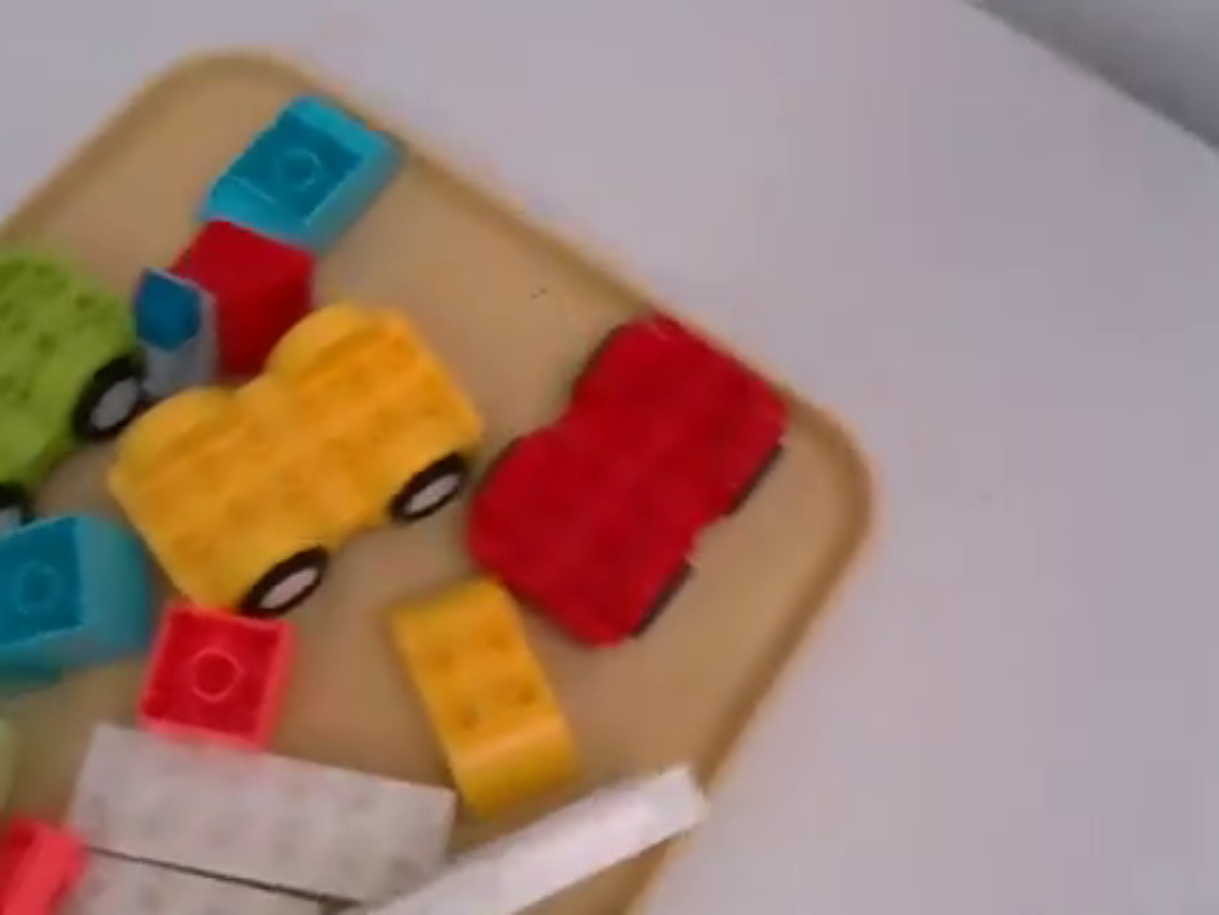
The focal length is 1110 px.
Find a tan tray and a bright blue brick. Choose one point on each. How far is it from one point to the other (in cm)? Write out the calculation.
Tan tray: pixel (779, 578), depth ≈ 33.2 cm
Bright blue brick: pixel (296, 174), depth ≈ 33.6 cm
Gap in the image plane ≈ 19.0 cm
Depth gap = 33.6 - 33.2 = 0.4 cm
Distance = √(gap in the image plane² + depth gap²) = √(19.0² + 0.4²) = 19.0 cm
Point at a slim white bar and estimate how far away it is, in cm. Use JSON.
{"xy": [532, 876], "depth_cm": 26.2}
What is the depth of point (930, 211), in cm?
38.9
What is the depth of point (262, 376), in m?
0.312
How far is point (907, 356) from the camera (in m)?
0.369
